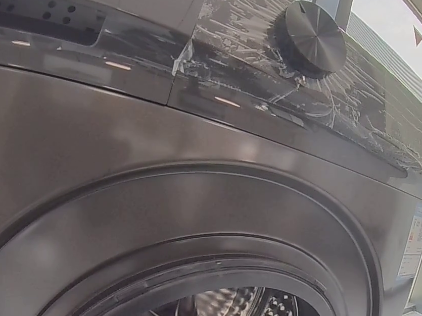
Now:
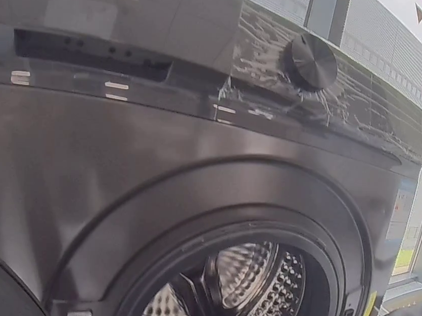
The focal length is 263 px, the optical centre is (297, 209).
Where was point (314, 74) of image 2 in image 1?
[316, 52]
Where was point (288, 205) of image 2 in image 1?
[276, 235]
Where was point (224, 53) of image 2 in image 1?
[191, 12]
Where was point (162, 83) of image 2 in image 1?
[94, 45]
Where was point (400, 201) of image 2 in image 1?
[414, 229]
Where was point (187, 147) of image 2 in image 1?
[123, 142]
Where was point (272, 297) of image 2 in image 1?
out of view
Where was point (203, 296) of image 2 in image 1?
out of view
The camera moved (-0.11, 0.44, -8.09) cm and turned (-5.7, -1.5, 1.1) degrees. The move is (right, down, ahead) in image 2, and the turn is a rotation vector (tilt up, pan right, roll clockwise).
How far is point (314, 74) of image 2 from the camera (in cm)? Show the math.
In image 1: (316, 52)
Lens distortion: too large to triangulate
Depth by eye ~ 23.4 cm
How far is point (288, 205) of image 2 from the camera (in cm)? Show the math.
In image 1: (276, 235)
Lens distortion: small
With the camera's turn undone = (276, 235) rotated by (5.7, 1.5, -1.1) degrees = (283, 209)
Parallax in x = 283 - 288 = -5 px, too small to triangulate
Depth by eye ~ 29.5 cm
